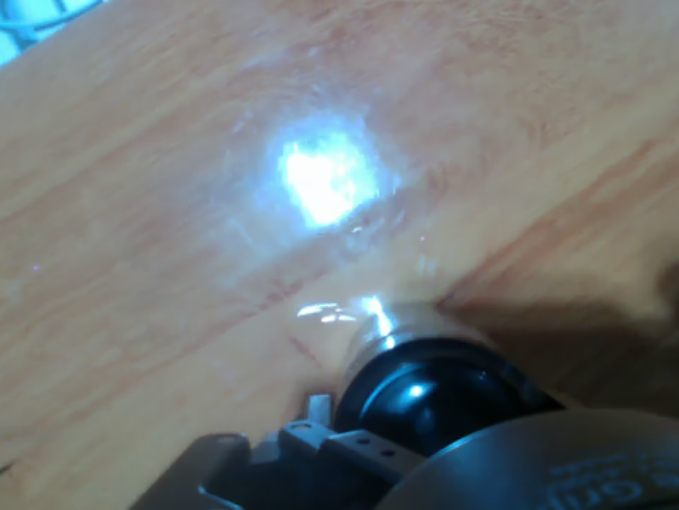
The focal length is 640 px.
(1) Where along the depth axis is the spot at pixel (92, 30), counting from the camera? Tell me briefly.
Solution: About 30.5 cm.
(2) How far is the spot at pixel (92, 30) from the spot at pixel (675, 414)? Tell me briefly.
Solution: About 32.7 cm, straight-line.
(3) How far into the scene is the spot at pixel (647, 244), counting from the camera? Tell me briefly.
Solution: Roughly 29.7 cm from the viewpoint.
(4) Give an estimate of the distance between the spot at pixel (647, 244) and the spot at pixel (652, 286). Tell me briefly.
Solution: Roughly 2.0 cm.
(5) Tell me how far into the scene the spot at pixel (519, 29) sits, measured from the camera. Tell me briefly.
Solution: 29.8 cm.
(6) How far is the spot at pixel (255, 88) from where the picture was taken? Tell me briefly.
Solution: It's 30.2 cm away.
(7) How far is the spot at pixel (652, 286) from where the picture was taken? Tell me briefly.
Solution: Looks like 29.7 cm.
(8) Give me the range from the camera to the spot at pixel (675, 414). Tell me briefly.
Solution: It's roughly 29.9 cm from the lens.
